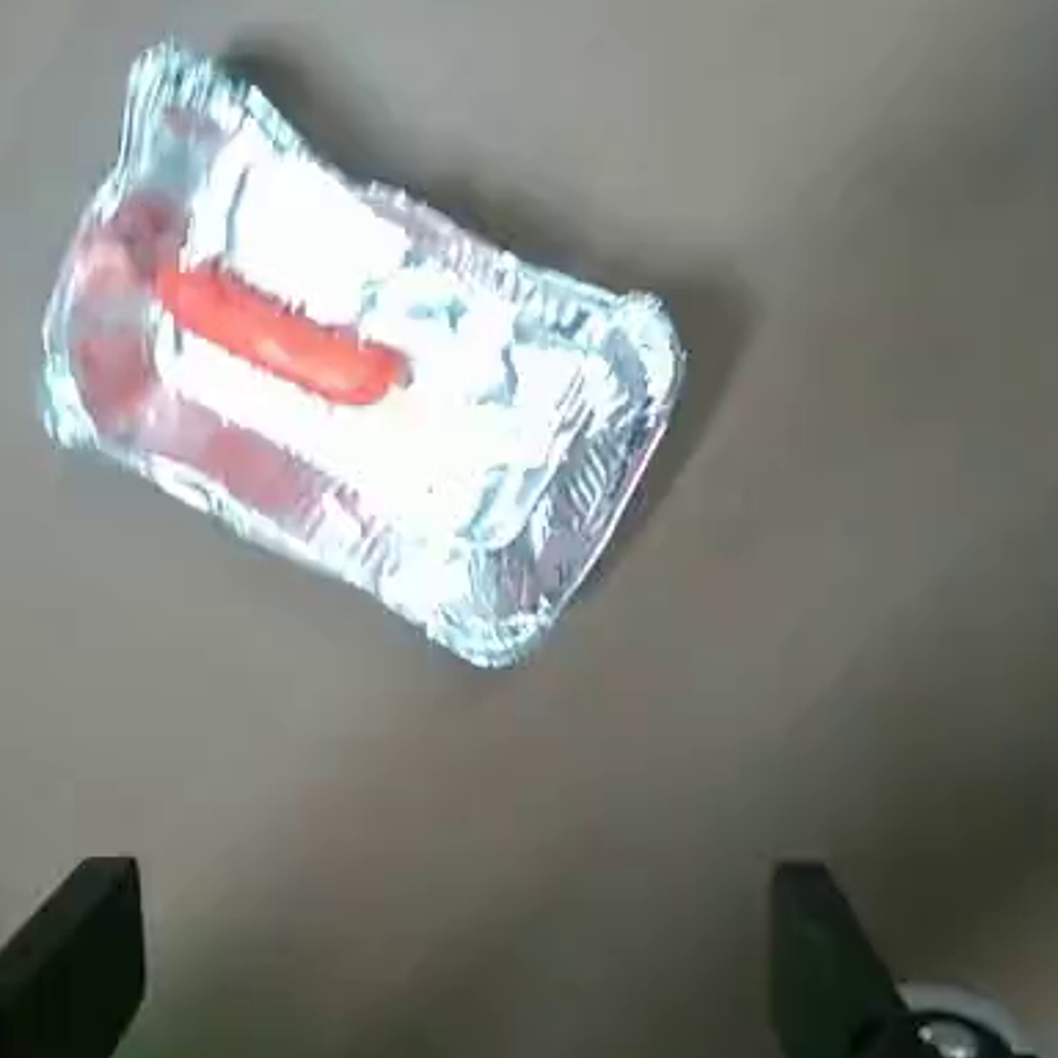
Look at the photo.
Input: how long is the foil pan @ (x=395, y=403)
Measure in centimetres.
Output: roughly 22.8 centimetres
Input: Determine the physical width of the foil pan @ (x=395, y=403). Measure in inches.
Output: roughly 5.9 inches
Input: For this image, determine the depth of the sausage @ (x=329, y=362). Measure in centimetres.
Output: roughly 42.9 centimetres
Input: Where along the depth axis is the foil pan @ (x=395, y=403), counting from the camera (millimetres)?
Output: roughly 436 millimetres
